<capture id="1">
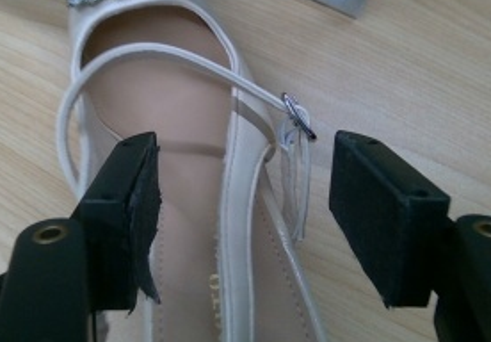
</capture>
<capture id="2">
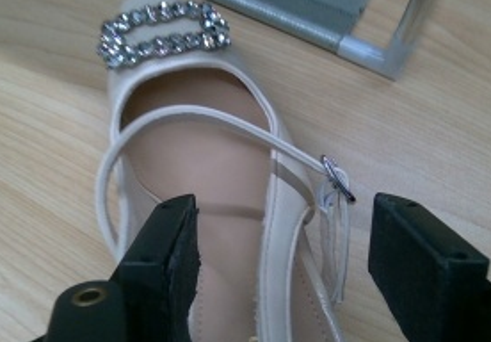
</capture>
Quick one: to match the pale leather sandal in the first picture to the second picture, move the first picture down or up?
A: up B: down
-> B: down
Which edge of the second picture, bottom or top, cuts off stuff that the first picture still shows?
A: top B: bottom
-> B: bottom
